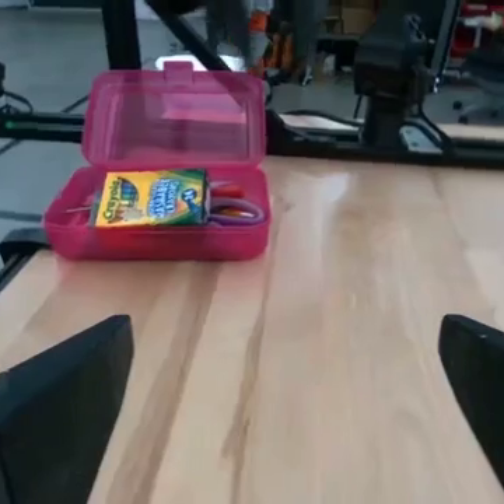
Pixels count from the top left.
Question: How far to the side of the end effector does the green-yellow crayon box at (153, 199) lie? (Unit: mm) No need to be exact. Answer in a sentence.
Answer: My estimate is 93 millimetres to the left.

Question: Does the open pink pencil case at (158, 230) lie left or right of the jaws? Answer in a sentence.
Answer: Pretty sure it's left.

Question: How deep is the green-yellow crayon box at (153, 199) relative to the fingertips, in the gripper's pointing direction? (Unit: mm) No need to be exact. Tell me briefly.
Answer: Still 321 millimetres.

Question: Distance from the jaw tips to the open pink pencil case at (158, 230) along the approach axis? (Unit: mm) No need to be exact. Tell me briefly.
Answer: The open pink pencil case at (158, 230): 296 millimetres.

